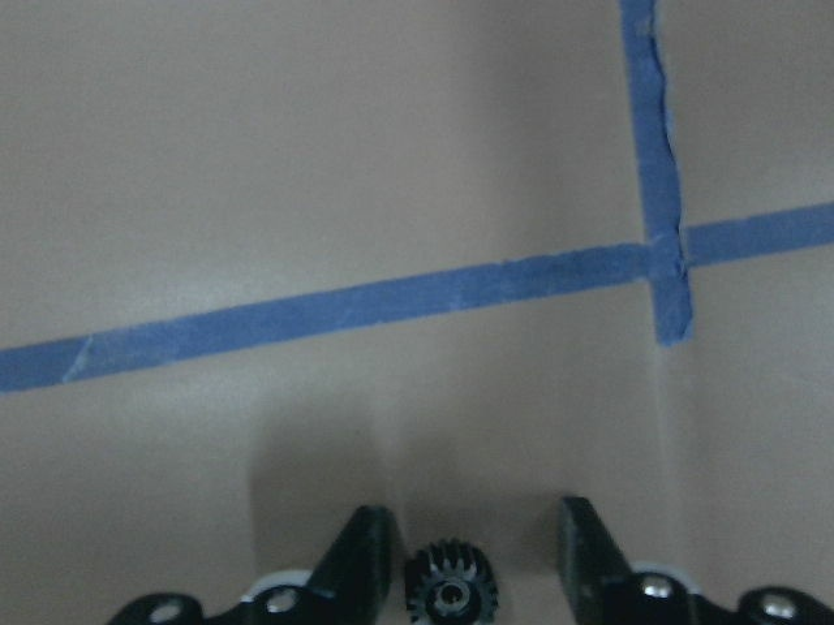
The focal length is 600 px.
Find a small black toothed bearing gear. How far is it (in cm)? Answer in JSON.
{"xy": [450, 582], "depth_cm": 14.4}
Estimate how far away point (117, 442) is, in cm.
14.3
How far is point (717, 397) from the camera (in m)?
0.15
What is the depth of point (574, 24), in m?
0.14
